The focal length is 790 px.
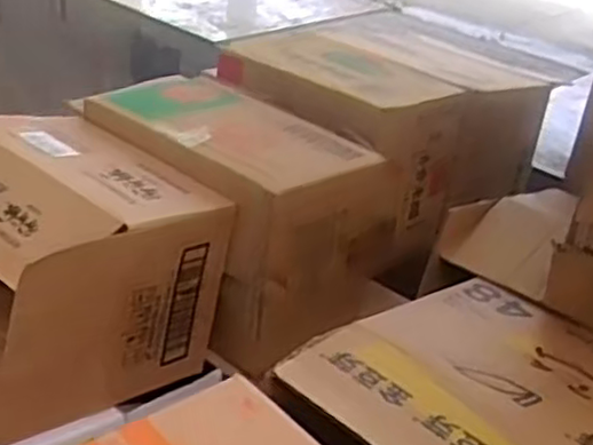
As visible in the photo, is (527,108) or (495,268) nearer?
(495,268)

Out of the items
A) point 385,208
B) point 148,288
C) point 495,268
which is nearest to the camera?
point 148,288

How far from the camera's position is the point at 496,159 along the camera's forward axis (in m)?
1.374

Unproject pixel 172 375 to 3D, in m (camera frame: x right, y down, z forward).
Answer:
(-0.149, 0.185, 0.972)

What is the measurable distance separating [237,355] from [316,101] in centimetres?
38.2

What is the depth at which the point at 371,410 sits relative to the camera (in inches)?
26.03

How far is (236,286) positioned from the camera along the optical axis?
0.966 m

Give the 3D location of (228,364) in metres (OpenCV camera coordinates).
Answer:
(-0.086, 0.180, 1.019)

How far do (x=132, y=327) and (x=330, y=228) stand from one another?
0.265m

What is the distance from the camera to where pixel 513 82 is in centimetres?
141.1

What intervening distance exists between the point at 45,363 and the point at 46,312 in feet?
0.219

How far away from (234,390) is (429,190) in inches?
27.52

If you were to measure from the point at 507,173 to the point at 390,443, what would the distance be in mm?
904

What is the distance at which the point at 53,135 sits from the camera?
101.7 cm

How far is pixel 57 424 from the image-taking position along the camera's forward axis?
87.6 cm

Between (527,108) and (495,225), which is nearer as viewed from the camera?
(495,225)

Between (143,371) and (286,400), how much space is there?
1.018 feet

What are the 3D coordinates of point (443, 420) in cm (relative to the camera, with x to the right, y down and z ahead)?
(12.3, 16.6, 66.2)

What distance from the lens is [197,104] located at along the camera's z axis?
3.682ft

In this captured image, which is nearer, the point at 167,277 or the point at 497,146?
the point at 167,277

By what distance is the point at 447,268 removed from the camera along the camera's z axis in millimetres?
955

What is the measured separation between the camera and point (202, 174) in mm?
952

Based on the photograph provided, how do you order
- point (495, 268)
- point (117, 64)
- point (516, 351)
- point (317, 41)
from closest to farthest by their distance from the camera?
point (516, 351) < point (495, 268) < point (317, 41) < point (117, 64)
